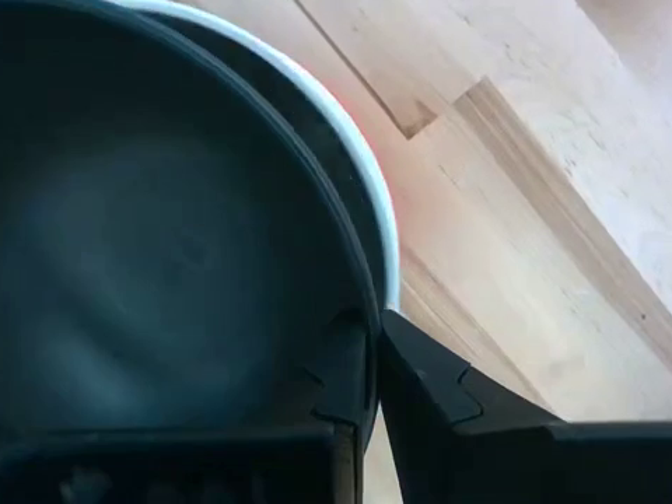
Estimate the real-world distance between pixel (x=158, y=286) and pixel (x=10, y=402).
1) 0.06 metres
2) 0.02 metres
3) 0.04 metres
1
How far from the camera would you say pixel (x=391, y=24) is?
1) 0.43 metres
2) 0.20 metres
2
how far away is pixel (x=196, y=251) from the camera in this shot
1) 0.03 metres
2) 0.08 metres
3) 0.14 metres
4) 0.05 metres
3
